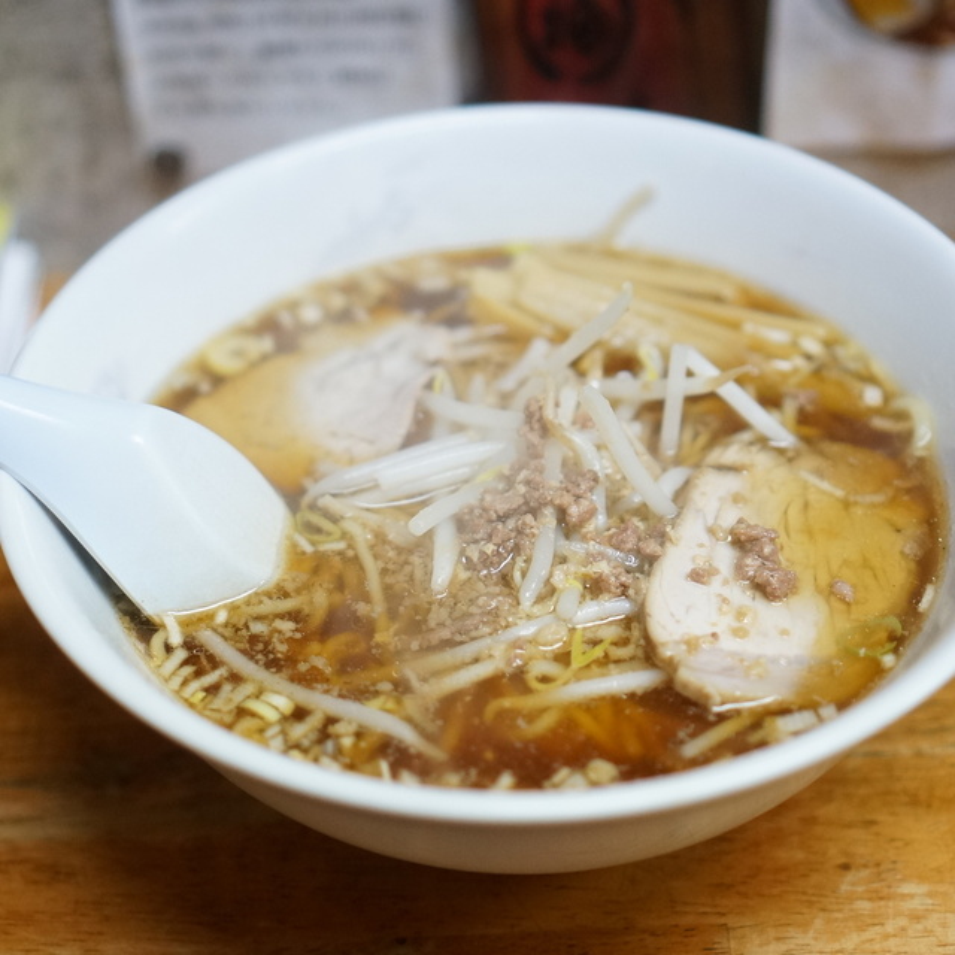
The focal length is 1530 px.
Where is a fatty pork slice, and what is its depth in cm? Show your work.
Location: (824, 558)
Edges: (681, 690), (887, 460)
Apparent size = √((887 − 681)² + (690 − 460)²) = 309 px
Actual size ≈ 6.2 cm
Depth = focal length × actual size / apparent size = 1530 × 6.2 / 309 = 30.7 cm
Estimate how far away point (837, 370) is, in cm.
36.1
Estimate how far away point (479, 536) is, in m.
0.320
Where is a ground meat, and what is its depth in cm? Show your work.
Location: (761, 560)
Edges: (737, 521), (784, 599)
Apparent size = √((784 − 737)² + (599 − 521)²) = 91 px
Actual size ≈ 1.8 cm
Depth = focal length × actual size / apparent size = 1530 × 1.8 / 91 = 30.3 cm
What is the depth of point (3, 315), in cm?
42.6
